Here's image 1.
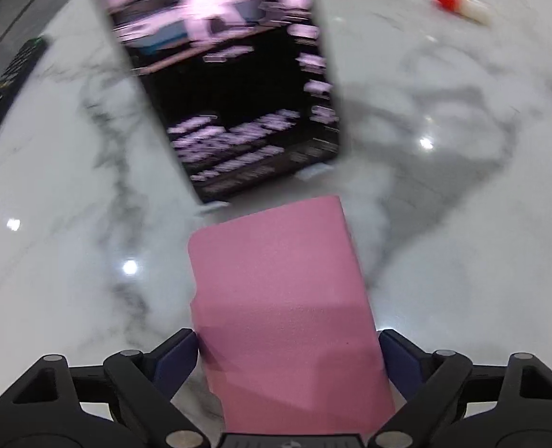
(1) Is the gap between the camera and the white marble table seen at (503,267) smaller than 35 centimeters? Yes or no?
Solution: yes
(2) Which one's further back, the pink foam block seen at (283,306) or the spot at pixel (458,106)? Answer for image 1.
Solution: I'd go with the spot at pixel (458,106).
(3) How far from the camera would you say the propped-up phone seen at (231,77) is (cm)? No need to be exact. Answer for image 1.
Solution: It's about 14 centimeters away.
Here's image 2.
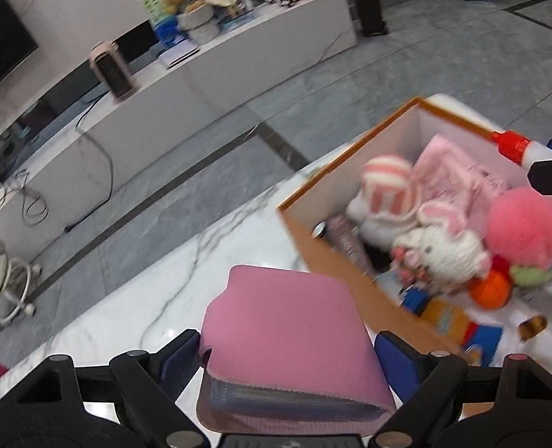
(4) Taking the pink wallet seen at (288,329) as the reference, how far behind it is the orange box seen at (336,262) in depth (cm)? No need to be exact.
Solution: The orange box seen at (336,262) is 15 centimeters farther back.
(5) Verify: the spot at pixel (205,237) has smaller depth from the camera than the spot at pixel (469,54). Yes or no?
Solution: yes
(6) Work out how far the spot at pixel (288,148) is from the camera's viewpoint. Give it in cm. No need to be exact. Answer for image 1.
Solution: Looks like 16 centimeters.
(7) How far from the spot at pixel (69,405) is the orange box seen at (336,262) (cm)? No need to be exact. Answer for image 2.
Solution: Best guess: 24 centimeters.
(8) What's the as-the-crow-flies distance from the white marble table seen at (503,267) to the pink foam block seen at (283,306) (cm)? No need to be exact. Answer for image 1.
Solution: It comes to 12 centimeters.
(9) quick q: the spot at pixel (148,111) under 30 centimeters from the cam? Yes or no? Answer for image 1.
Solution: yes
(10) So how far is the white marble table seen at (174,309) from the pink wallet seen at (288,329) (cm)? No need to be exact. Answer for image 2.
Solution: The distance is about 35 centimeters.
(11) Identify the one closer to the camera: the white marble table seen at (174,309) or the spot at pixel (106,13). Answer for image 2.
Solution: It looks like the white marble table seen at (174,309) is nearer.
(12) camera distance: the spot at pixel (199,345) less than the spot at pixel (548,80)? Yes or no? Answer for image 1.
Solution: yes
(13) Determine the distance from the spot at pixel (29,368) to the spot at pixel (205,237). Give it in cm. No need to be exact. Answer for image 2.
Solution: Straight line: 40 centimeters.
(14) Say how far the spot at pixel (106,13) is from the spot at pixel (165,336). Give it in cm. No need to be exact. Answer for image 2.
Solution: Around 139 centimeters.
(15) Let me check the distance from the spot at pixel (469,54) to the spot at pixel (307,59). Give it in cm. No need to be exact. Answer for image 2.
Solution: Approximately 72 centimeters.
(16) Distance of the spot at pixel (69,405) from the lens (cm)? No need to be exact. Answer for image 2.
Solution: 6 centimeters from the camera.
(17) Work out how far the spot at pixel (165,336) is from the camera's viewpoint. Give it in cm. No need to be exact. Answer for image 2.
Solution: Depth: 43 centimeters.
